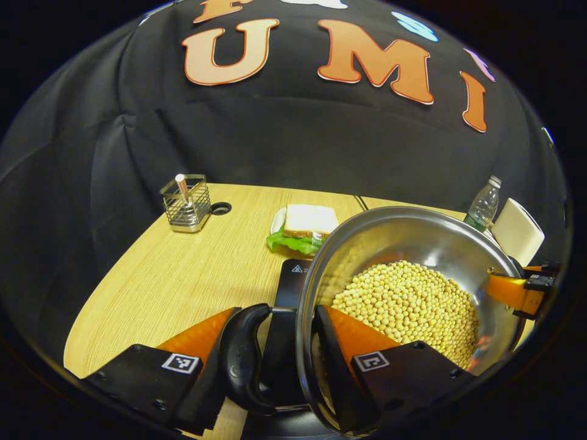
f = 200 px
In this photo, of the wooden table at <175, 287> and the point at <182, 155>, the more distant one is the point at <182, 155>.
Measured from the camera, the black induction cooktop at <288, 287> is 21cm away.
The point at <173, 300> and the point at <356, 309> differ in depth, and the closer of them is the point at <356, 309>.
